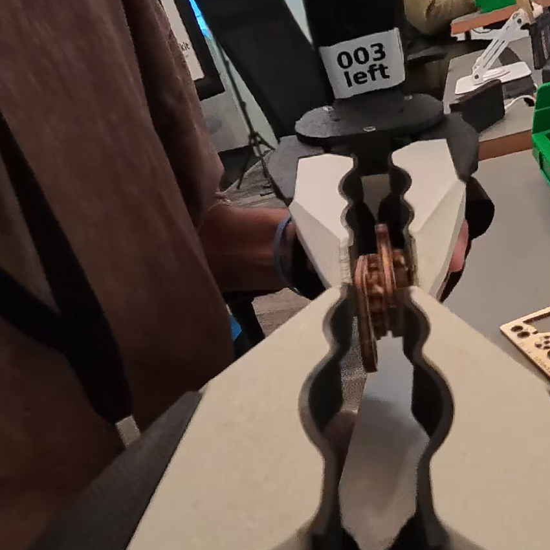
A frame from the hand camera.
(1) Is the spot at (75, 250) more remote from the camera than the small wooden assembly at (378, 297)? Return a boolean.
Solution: true
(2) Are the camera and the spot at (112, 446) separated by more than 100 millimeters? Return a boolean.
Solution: true
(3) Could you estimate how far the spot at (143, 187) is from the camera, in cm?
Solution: 30.5 centimeters
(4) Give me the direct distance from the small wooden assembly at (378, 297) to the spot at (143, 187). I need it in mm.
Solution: 188 millimeters
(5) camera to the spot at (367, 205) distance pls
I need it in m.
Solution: 0.255 meters
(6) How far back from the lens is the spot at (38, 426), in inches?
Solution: 9.6 inches
